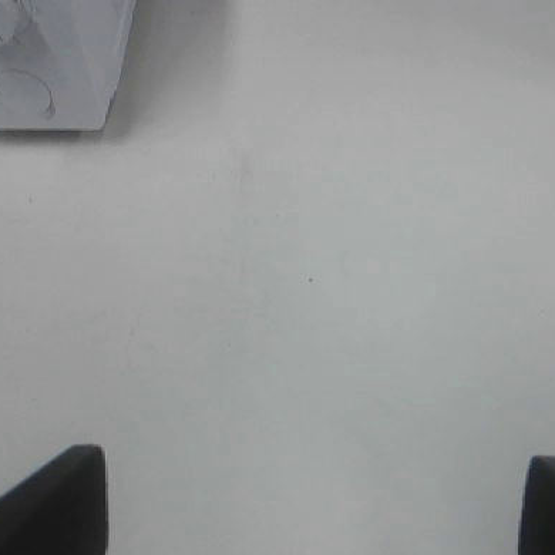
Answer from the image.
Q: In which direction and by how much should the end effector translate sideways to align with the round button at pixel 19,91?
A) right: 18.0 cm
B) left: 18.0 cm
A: B) left: 18.0 cm
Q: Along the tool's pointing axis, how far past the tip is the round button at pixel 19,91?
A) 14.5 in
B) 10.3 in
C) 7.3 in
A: A) 14.5 in
